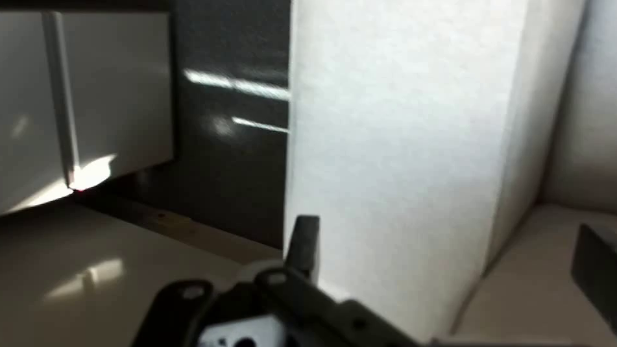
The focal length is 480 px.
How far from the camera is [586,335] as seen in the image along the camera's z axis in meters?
0.35

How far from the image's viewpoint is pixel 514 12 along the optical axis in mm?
374

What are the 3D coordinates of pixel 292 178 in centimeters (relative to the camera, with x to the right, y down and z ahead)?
(-1.7, 0.6, 53.7)

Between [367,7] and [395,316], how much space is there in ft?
1.03

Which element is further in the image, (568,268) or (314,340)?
(568,268)

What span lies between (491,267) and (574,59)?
225 millimetres

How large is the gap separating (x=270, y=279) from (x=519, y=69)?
34.4 centimetres

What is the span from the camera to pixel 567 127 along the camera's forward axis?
48.1 centimetres

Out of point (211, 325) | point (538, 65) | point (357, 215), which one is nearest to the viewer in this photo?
point (211, 325)

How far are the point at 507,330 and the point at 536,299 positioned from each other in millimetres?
43

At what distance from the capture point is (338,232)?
1.669 feet

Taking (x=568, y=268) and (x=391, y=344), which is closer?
(x=391, y=344)

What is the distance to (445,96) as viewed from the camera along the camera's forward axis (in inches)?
16.35

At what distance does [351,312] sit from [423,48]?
1.182 feet

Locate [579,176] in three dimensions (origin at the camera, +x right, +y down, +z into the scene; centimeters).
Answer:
(28.8, 0.3, 48.5)

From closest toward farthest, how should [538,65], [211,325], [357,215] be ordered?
1. [211,325]
2. [538,65]
3. [357,215]

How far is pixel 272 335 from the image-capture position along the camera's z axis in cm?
11.5

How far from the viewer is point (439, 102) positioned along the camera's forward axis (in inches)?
16.50

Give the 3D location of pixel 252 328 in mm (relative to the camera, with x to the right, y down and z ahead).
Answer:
(-13, 37, 113)

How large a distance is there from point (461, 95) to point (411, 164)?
0.08 metres

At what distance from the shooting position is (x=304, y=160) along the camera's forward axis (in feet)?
1.70

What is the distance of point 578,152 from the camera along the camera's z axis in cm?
48.0

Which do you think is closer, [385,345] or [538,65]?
[385,345]
